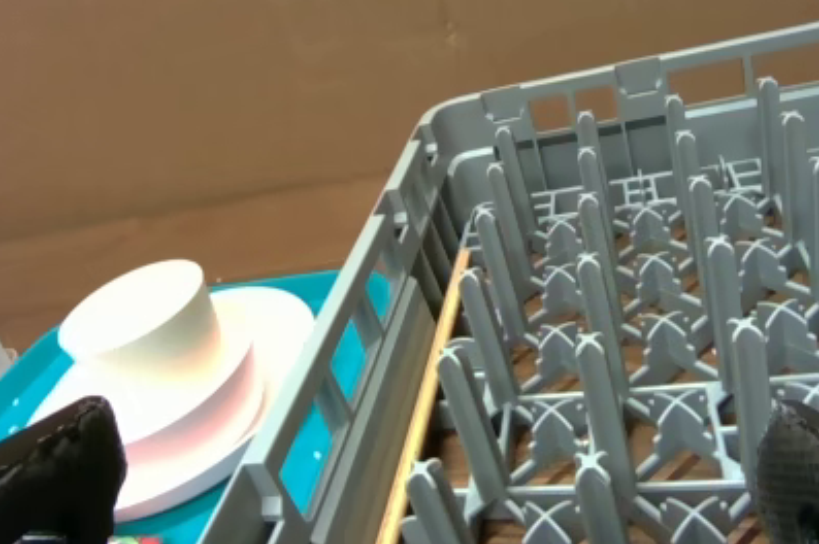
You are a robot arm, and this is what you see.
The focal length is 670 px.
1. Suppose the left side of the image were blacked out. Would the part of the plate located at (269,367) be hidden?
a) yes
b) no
a) yes
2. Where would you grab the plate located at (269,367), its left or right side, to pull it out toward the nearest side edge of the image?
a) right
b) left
b) left
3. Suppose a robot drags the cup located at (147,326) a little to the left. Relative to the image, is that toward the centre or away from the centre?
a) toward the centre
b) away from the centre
b) away from the centre
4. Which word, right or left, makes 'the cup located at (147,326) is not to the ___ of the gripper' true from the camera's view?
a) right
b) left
a) right
